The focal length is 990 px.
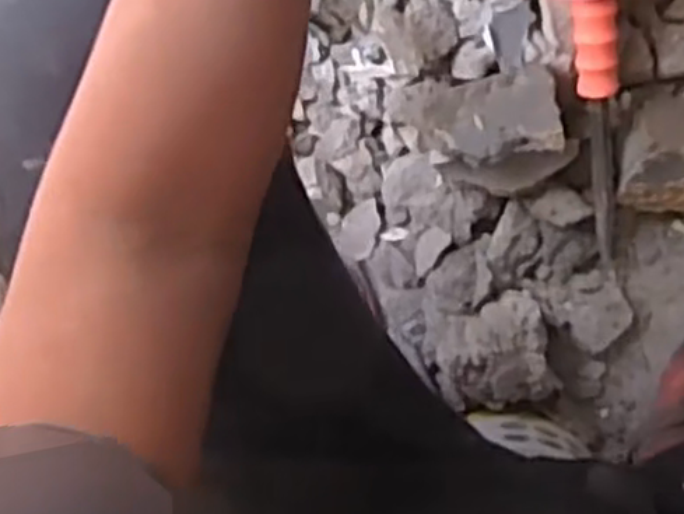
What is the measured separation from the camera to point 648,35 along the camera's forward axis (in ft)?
2.453

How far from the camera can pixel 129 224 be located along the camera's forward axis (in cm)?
32.3

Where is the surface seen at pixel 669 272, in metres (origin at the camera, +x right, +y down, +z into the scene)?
(0.271, 0.013, 0.813)

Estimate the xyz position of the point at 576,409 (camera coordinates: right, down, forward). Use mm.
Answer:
(196, 127, 824)

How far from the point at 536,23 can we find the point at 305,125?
199mm

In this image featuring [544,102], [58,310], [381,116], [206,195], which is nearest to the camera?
[58,310]

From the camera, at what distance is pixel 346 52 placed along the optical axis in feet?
2.553

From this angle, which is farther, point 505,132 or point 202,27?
point 505,132

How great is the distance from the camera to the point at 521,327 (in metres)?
0.764

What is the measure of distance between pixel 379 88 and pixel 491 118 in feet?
0.347

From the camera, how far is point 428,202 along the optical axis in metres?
0.789

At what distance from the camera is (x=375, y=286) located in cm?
82.4

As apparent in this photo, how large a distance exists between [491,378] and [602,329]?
0.358 ft

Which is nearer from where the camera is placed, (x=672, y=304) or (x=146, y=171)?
(x=146, y=171)

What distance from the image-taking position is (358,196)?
0.813 m

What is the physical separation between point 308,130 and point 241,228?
1.472 feet

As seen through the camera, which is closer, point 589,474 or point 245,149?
point 245,149

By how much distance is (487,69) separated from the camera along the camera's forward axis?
2.434ft

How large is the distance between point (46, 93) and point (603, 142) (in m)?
0.481

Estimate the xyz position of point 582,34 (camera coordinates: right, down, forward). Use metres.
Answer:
(0.174, -0.161, 0.708)

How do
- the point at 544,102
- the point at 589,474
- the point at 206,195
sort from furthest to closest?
the point at 544,102, the point at 589,474, the point at 206,195

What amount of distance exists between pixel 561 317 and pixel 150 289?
54.3cm

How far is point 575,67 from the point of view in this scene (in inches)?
28.45
